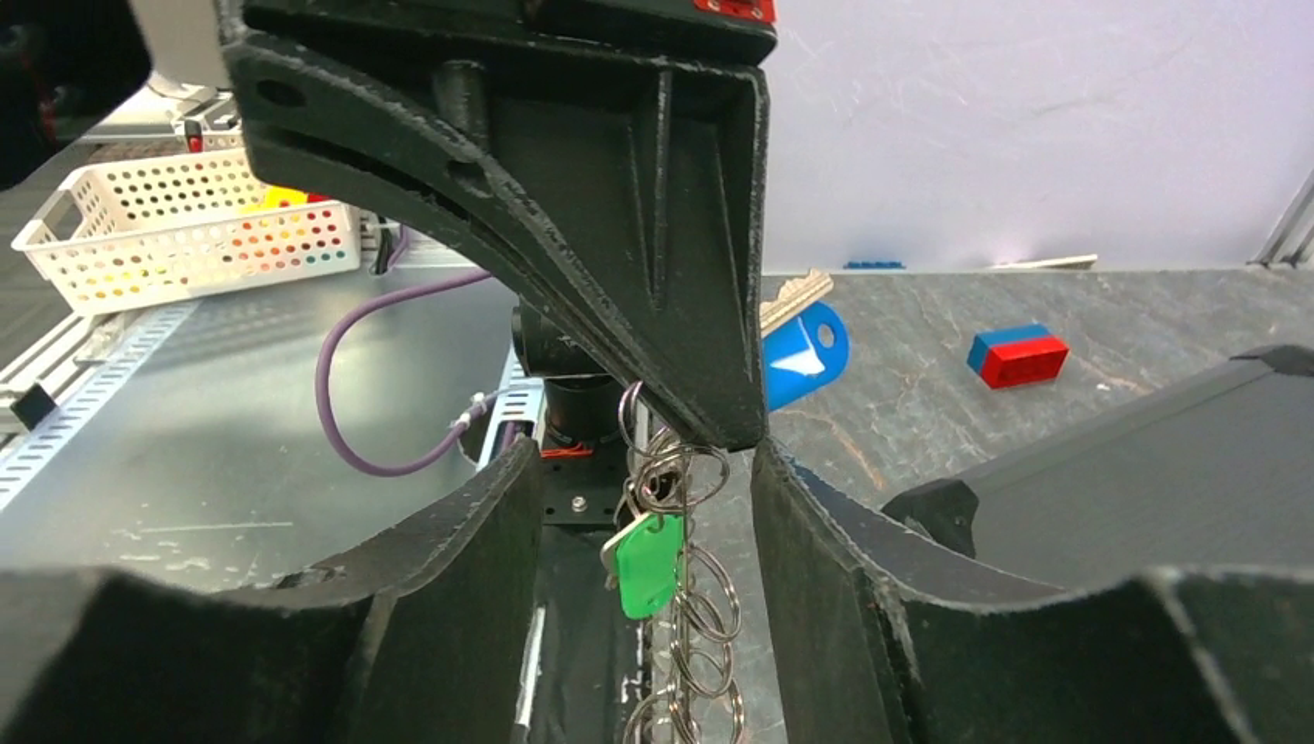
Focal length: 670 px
If the photo is rotated 180 degrees, on which side of the red-and-blue toy brick near (1020,355) does the green tag near (650,546) appear, left or right?

right

To widen the gap between the green tag near (650,546) and the red-and-blue toy brick near (1020,355), which way in the picture should the green tag near (650,546) be slid, left or right?

left

Turn the image upside down: which of the red-and-blue toy brick near (1020,355) or the green tag near (650,546) would now appear lower?

the red-and-blue toy brick

Would `dist(the red-and-blue toy brick near (1020,355)) < dist(the green tag near (650,546))` evaluate to true, with dist measured from the camera?

no

